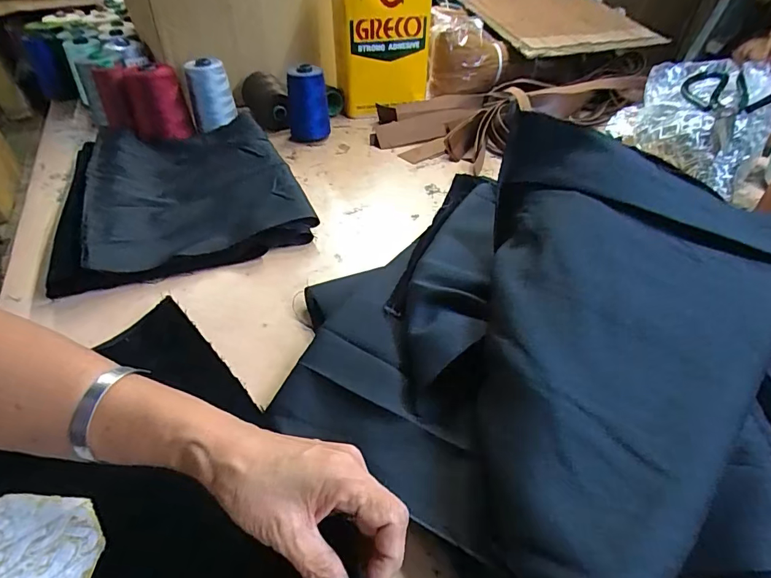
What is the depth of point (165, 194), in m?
0.55
